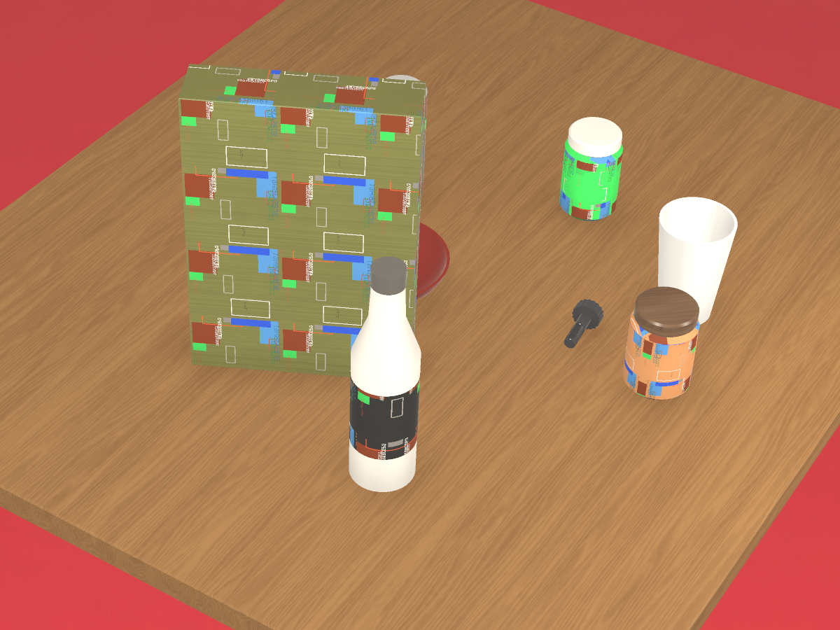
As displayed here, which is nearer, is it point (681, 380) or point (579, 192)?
point (681, 380)

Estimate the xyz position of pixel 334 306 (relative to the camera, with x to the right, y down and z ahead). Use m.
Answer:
(-0.078, -0.007, 1.798)

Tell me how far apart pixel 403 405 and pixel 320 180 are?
210 millimetres

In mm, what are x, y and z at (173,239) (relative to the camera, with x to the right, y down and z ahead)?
(-252, -77, 2004)

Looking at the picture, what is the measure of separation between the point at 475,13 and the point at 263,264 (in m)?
0.701

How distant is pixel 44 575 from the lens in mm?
2755

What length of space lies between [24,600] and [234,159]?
1212 millimetres

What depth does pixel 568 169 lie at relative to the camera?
2.021 m

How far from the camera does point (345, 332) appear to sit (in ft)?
5.961

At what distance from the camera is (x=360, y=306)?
70.67 inches

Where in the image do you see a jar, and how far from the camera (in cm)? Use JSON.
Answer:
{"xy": [591, 169], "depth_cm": 200.3}

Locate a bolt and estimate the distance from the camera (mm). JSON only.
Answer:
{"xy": [584, 320], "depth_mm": 1898}

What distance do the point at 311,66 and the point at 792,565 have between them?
1.083 m

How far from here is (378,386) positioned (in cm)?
165.7

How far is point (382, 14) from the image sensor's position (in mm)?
2353

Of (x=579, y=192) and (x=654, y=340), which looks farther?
(x=579, y=192)

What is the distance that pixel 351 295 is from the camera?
1788 millimetres

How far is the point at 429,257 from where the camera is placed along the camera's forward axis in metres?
1.972
